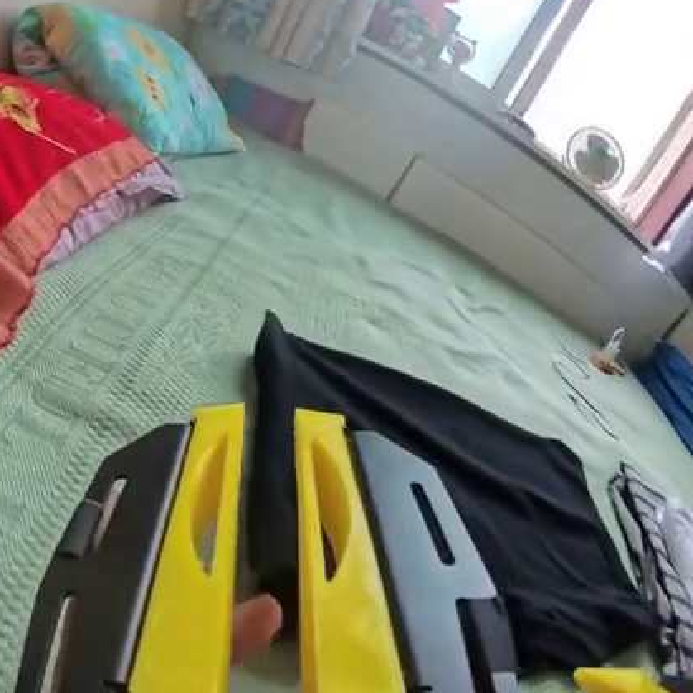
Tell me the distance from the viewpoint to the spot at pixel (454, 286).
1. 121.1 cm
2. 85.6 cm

1

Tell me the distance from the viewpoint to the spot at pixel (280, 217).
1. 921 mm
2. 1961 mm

1

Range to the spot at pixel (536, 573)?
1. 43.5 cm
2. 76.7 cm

1

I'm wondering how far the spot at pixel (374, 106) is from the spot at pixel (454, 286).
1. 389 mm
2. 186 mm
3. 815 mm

3

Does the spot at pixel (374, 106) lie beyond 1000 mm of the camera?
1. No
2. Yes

2

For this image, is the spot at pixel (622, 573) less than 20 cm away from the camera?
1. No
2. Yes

1

